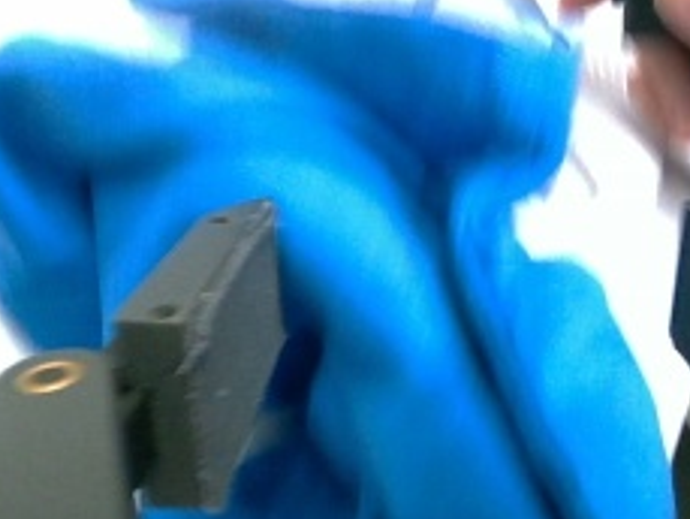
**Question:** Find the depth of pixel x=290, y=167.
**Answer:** Its depth is about 4.4 inches.

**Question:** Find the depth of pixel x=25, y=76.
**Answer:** Its depth is about 4.8 inches.

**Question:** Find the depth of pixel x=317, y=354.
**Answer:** Its depth is about 4.4 inches.

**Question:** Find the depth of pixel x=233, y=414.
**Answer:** Its depth is about 3.2 inches.

